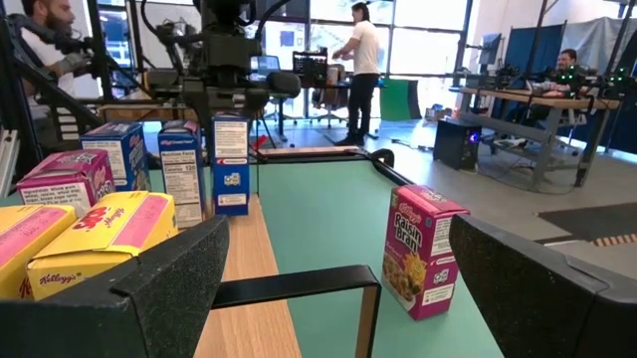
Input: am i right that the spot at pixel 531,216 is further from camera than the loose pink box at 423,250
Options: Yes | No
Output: Yes
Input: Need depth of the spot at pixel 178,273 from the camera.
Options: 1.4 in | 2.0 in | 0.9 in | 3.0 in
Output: 3.0 in
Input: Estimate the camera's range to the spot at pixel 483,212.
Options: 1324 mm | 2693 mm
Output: 2693 mm
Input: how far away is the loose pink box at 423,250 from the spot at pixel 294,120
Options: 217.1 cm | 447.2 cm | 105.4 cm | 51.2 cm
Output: 447.2 cm
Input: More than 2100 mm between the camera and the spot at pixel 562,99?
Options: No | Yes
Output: Yes
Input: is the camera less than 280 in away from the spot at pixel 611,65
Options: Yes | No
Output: Yes
